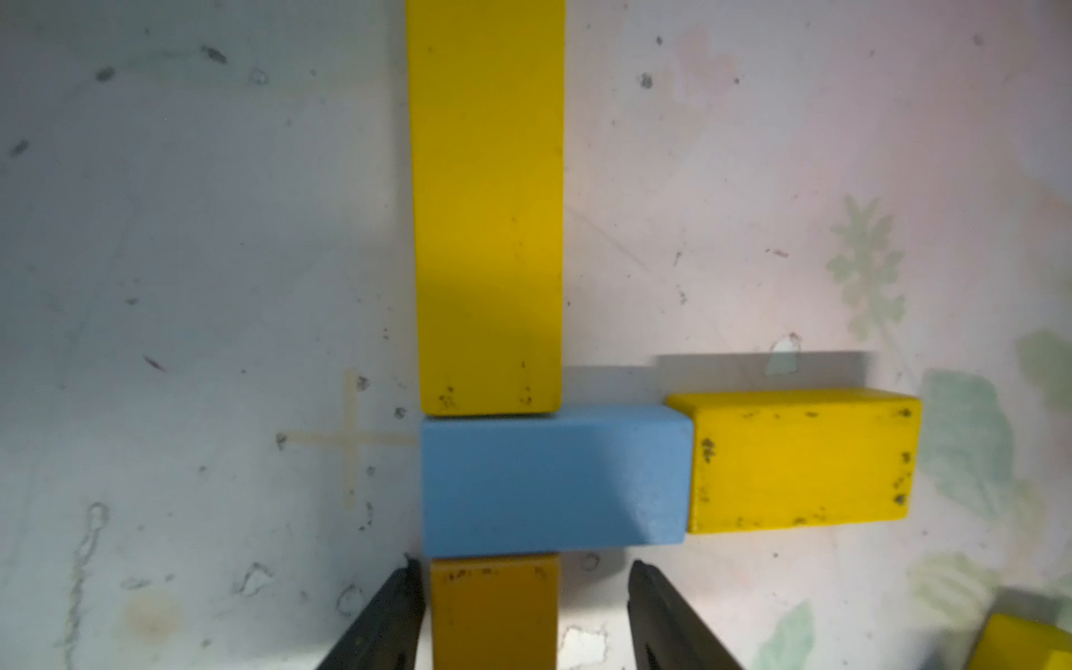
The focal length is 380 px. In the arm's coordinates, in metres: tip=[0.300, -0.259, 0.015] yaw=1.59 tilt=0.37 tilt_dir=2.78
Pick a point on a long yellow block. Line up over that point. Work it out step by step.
Long yellow block: pixel (798, 456)
Spot straight below the gripper: (525, 568)
Error right in the image ≈ 0.062 m
Error up in the image ≈ 0.030 m
Image right, in the arm's axes = (cos(yaw), sin(yaw)) = (cos(1.59), sin(1.59)) = (-0.019, 1.000)
Image up, in the arm's axes = (-sin(yaw), cos(yaw)) = (-1.000, -0.019)
Move = error right × image right + error up × image up = 0.062 × (-0.019, 1.000) + 0.030 × (-1.000, -0.019) = (-0.031, 0.061) m
New position = tip + move = (0.300, -0.259) + (-0.031, 0.061) = (0.269, -0.198) m
Distance to move = √((-0.031)² + 0.061²) = 0.068 m
Lined up already (within 0.02 m)? 0.068 ≥ 0.02, so no
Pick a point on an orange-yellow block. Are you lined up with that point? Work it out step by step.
Orange-yellow block: pixel (493, 596)
Spot straight below the gripper: (525, 568)
Error right in the image ≈ -0.009 m
Error up in the image ≈ 0.003 m
Image right, in the arm's axes = (cos(yaw), sin(yaw)) = (cos(1.59), sin(1.59)) = (-0.019, 1.000)
Image up, in the arm's axes = (-sin(yaw), cos(yaw)) = (-1.000, -0.019)
Move = error right × image right + error up × image up = -0.009 × (-0.019, 1.000) + 0.003 × (-1.000, -0.019) = (-0.003, -0.009) m
New position = tip + move = (0.300, -0.259) + (-0.003, -0.009) = (0.297, -0.268) m
Distance to move = √((-0.003)² + (-0.009)²) = 0.009 m
Lined up (within 0.02 m)? 0.009 < 0.02, so yes
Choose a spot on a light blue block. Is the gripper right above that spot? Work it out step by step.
Light blue block: pixel (575, 478)
Spot straight below the gripper: (525, 568)
Error right in the image ≈ 0.009 m
Error up in the image ≈ 0.028 m
Image right, in the arm's axes = (cos(yaw), sin(yaw)) = (cos(1.59), sin(1.59)) = (-0.019, 1.000)
Image up, in the arm's axes = (-sin(yaw), cos(yaw)) = (-1.000, -0.019)
Move = error right × image right + error up × image up = 0.009 × (-0.019, 1.000) + 0.028 × (-1.000, -0.019) = (-0.028, 0.008) m
New position = tip + move = (0.300, -0.259) + (-0.028, 0.008) = (0.272, -0.251) m
Distance to move = √((-0.028)² + 0.008²) = 0.029 m
Lined up (within 0.02 m)? 0.029 ≥ 0.02, so no
